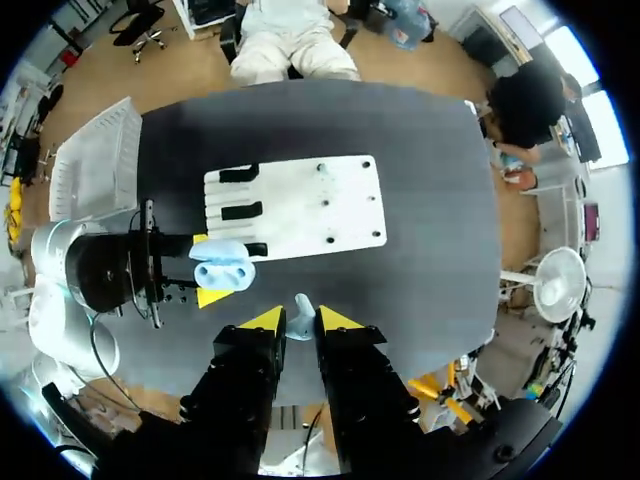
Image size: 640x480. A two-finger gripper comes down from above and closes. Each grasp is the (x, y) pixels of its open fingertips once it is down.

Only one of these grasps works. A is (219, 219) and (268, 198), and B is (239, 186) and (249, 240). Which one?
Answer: A

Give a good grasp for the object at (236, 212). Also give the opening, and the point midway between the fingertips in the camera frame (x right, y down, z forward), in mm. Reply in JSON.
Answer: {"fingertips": [[218, 217], [271, 208]], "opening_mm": 88, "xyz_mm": [-101, -32, 323]}

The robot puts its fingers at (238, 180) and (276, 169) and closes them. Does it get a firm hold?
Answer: No

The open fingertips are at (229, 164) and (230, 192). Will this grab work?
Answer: Yes

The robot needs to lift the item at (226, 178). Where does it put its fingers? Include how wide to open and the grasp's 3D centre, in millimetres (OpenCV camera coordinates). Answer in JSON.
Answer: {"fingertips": [[241, 165], [241, 188]], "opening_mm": 40, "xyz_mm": [-108, -91, 322]}

